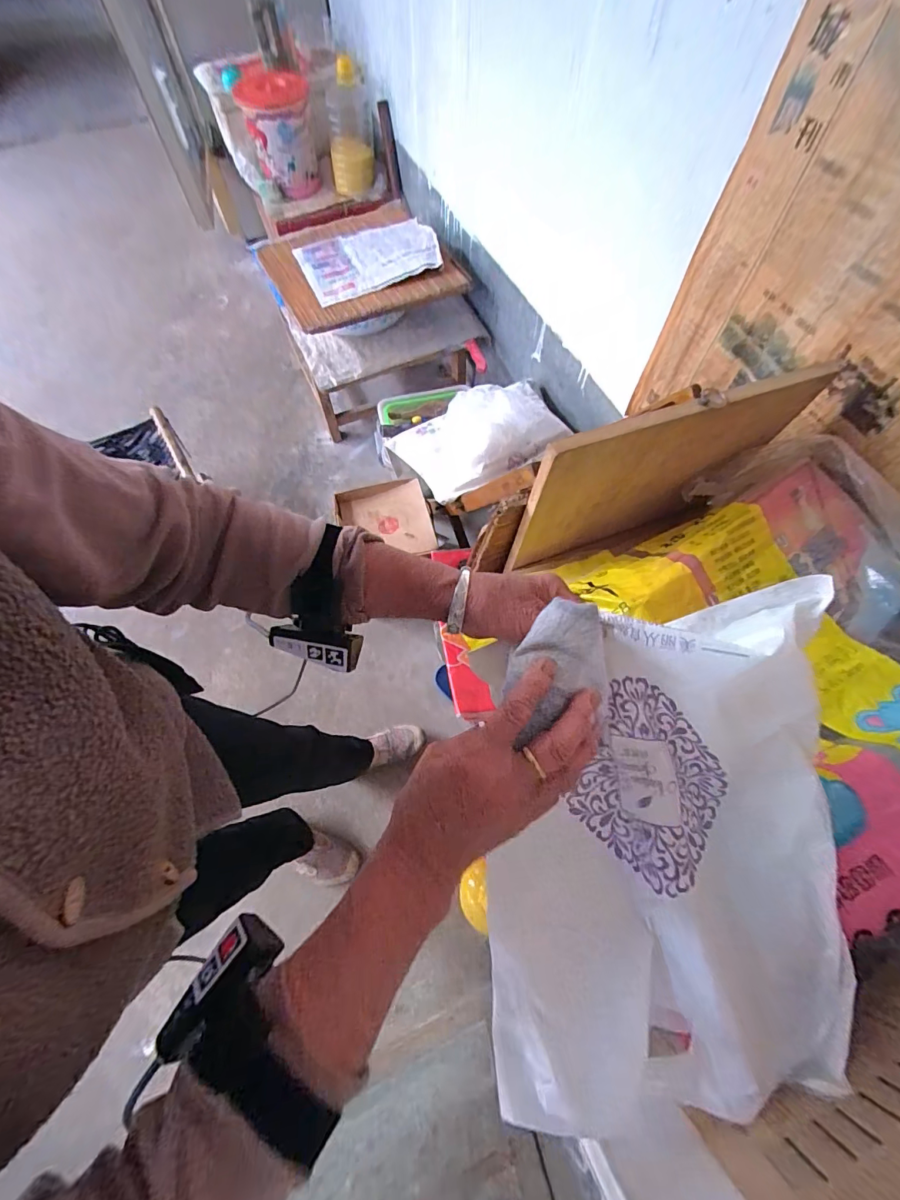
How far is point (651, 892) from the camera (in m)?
0.230
